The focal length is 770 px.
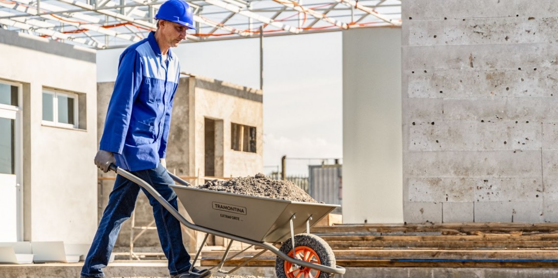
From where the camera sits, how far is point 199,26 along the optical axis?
71.6ft

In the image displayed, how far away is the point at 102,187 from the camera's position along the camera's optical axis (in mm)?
21109

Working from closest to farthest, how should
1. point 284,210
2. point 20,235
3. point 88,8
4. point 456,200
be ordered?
point 284,210, point 456,200, point 20,235, point 88,8

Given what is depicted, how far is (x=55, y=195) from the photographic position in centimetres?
1409

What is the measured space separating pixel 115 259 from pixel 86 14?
7.43 meters

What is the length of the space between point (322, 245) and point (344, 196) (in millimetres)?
13267

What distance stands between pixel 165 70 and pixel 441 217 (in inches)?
222

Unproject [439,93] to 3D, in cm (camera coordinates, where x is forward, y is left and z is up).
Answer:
(996, -207, 58)

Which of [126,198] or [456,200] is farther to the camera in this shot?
[456,200]

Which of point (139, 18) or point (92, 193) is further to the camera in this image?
point (139, 18)

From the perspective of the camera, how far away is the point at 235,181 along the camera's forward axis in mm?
5051

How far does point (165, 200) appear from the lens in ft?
16.5

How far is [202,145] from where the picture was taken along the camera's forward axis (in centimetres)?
2145

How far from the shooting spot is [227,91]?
915 inches

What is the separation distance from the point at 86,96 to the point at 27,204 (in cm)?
241

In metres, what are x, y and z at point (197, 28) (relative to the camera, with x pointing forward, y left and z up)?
(20.88, 2.20, 2.98)

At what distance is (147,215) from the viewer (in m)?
21.1

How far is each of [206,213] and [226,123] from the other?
18.1m

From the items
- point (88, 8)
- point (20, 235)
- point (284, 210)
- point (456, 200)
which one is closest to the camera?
point (284, 210)

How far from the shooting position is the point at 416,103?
1000cm

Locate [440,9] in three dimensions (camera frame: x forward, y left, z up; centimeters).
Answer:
(1009, -211, 169)

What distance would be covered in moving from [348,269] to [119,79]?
11.4 feet

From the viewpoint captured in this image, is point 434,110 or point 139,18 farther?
point 139,18
